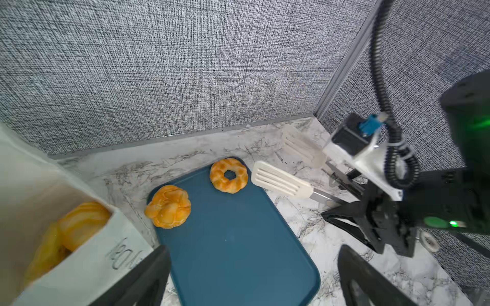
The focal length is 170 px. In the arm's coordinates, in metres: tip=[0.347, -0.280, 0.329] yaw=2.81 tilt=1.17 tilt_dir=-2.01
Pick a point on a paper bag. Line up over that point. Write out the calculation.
Paper bag: at (79, 265)
Spot straight below the gripper: (212, 293)
Gap right in the image: about -0.116 m
Gap up in the image: about 0.003 m
Image right, in the arm's axes = (cos(yaw), sin(yaw)) = (cos(2.81), sin(2.81)) = (-0.946, 0.326)
Image up, in the arm's axes = (-sin(yaw), cos(yaw)) = (-0.326, -0.946)
Move = gap right * image right + gap up * image up = -0.116 * (-0.946, 0.326) + 0.003 * (-0.326, -0.946) = (0.109, -0.041) m
Goal = tip + move = (0.347, -0.280) + (0.109, -0.041) = (0.456, -0.321) m
Length of the move = sqrt(0.109^2 + (-0.041)^2) = 0.116 m
Already lined up (within 0.02 m)? 0.116 >= 0.02, so no
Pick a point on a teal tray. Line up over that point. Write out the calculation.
Teal tray: at (238, 251)
Spot straight below the gripper: (212, 293)
Gap right in the image: about 0.049 m
Gap up in the image: about 0.070 m
Image right, in the arm's axes = (cos(yaw), sin(yaw)) = (cos(2.81), sin(2.81)) = (-0.946, 0.326)
Image up, in the arm's axes = (-sin(yaw), cos(yaw)) = (-0.326, -0.946)
Move = gap right * image right + gap up * image up = 0.049 * (-0.946, 0.326) + 0.070 * (-0.326, -0.946) = (-0.069, -0.050) m
Goal = tip + move = (0.347, -0.280) + (-0.069, -0.050) = (0.278, -0.330) m
Length of the move = sqrt((-0.069)^2 + (-0.050)^2) = 0.085 m
Already lined up (within 0.02 m)? 0.085 >= 0.02, so no
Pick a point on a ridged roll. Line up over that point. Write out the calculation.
Ridged roll: at (168, 206)
Spot straight below the gripper: (212, 293)
Gap right in the image: about -0.110 m
Gap up in the image: about 0.133 m
Image right, in the arm's axes = (cos(yaw), sin(yaw)) = (cos(2.81), sin(2.81)) = (-0.946, 0.326)
Image up, in the arm's axes = (-sin(yaw), cos(yaw)) = (-0.326, -0.946)
Move = gap right * image right + gap up * image up = -0.110 * (-0.946, 0.326) + 0.133 * (-0.326, -0.946) = (0.061, -0.162) m
Goal = tip + move = (0.347, -0.280) + (0.061, -0.162) = (0.408, -0.442) m
Length of the move = sqrt(0.061^2 + (-0.162)^2) = 0.173 m
Already lined up (within 0.02 m)? 0.173 >= 0.02, so no
